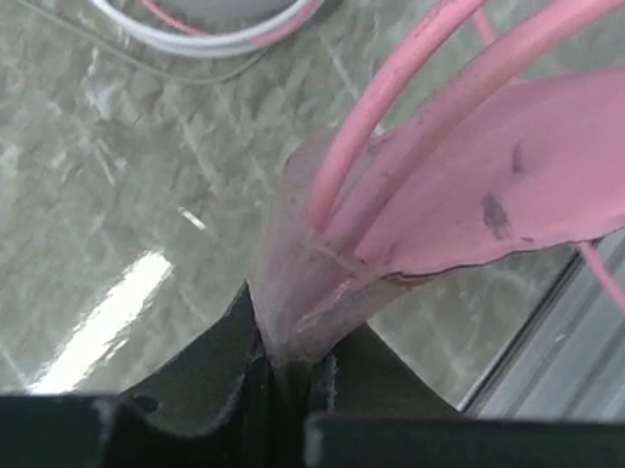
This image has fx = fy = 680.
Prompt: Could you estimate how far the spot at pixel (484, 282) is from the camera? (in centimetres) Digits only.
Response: 42.9

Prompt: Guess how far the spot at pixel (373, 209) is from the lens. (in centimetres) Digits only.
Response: 9.6

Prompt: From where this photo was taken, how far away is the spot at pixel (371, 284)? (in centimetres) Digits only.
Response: 9.4

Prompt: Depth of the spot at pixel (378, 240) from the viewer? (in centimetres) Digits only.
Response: 9.7

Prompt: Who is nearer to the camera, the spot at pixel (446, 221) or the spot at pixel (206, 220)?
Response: spot at pixel (446, 221)

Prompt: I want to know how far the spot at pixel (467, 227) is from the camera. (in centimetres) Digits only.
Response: 9.4

